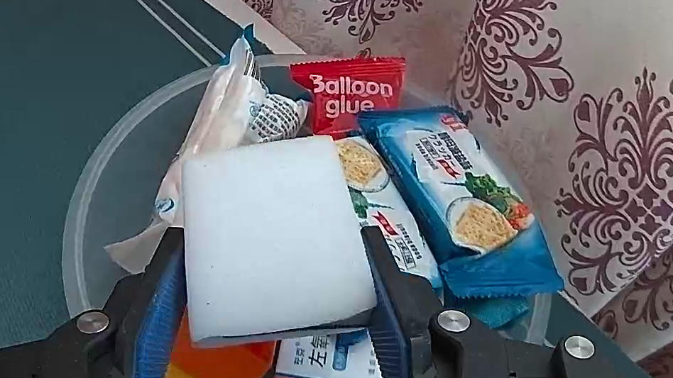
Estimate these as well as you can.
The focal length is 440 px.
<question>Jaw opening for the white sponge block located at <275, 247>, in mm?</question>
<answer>It's about 44 mm across.</answer>
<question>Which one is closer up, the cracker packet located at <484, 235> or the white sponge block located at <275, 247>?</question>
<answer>That would be the white sponge block.</answer>
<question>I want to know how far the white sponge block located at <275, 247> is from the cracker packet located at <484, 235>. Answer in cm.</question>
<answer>Roughly 9.1 cm.</answer>
